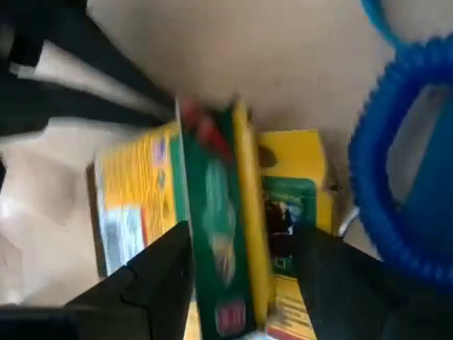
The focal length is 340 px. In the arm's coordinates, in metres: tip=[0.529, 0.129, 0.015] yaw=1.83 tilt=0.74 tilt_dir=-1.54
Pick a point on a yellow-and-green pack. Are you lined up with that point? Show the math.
Yellow-and-green pack: pixel (219, 243)
Where the gripper would land if it went straight down: (247, 237)
Error right in the image ~ -0.002 m
Error up in the image ~ 0.001 m
Image right, in the arm's axes = (cos(yaw), sin(yaw)) = (cos(1.83), sin(1.83)) = (-0.256, 0.967)
Image up, in the arm's axes = (-sin(yaw), cos(yaw)) = (-0.967, -0.256)
Move = error right * image right + error up * image up = -0.002 * (-0.256, 0.967) + 0.001 * (-0.967, -0.256) = (0.000, -0.002) m
Goal = tip + move = (0.529, 0.129) + (0.000, -0.002) = (0.529, 0.127) m
Distance to move = sqrt(0.000**2 + (-0.002)**2) = 0.002 m
Lined up (within 0.02 m)? 0.002 < 0.02, so yes
